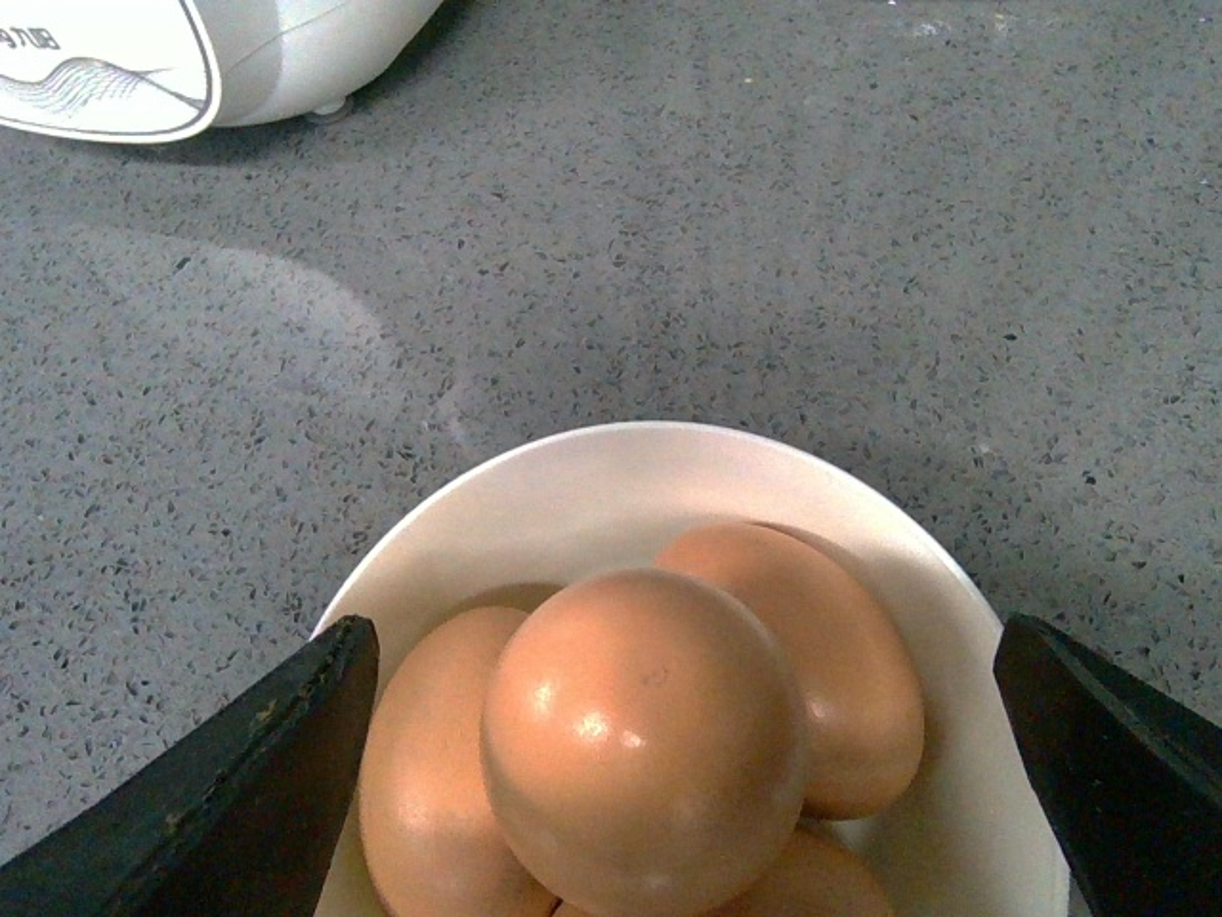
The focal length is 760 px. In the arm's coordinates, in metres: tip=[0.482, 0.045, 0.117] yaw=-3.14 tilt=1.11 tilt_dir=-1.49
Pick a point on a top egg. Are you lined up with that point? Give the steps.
Top egg: at (642, 746)
Where the gripper would land if lowered straight down: (672, 638)
Gap right in the picture ≈ -0.003 m
Gap up in the picture ≈ -0.017 m
Picture right, in the arm's axes = (cos(yaw), sin(yaw)) = (cos(-3.14), sin(-3.14)) = (-1.000, -0.002)
Picture up, in the arm's axes = (-sin(yaw), cos(yaw)) = (0.002, -1.000)
Move = gap right × picture right + gap up × picture up = -0.003 × (-1.000, -0.002) + (-0.017) × (0.002, -1.000) = (0.003, 0.017) m
Goal = tip + move = (0.482, 0.045) + (0.003, 0.017) = (0.485, 0.062) m
Distance to move = √(0.003² + 0.017²) = 0.017 m
Lined up (within 0.02 m)? 0.017 < 0.02, so yes
